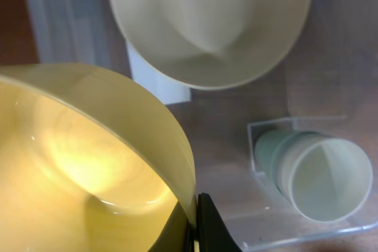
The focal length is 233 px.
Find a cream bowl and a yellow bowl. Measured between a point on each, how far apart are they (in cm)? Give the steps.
Cream bowl: at (211, 34), depth ≈ 28.8 cm
Yellow bowl: at (61, 159), depth ≈ 13.7 cm
Difference across the image ≈ 16.5 cm
Depth difference = 28.8 − 13.7 = 15.1 cm
Total distance = √(difference across the image² + depth difference²) = √(16.5² + 15.1²) = 22.4 cm
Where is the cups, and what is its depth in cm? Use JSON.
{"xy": [325, 177], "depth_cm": 20.3}
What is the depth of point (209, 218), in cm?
7.0
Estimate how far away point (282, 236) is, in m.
0.351
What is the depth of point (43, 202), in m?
0.133
